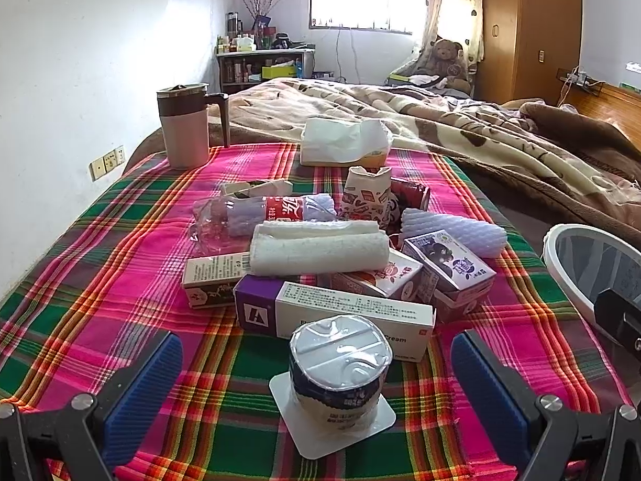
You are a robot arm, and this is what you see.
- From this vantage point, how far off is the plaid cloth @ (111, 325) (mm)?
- I'd estimate 220 millimetres.
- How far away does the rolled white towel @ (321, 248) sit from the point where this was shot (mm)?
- Its depth is about 229 millimetres.
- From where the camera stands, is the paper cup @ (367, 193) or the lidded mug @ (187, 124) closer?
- The paper cup.
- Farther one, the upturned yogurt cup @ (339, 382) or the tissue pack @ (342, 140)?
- That would be the tissue pack.
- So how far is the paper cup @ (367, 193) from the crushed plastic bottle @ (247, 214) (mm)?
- My estimate is 111 millimetres.
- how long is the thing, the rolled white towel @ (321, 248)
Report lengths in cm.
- Around 10.1 centimetres long.
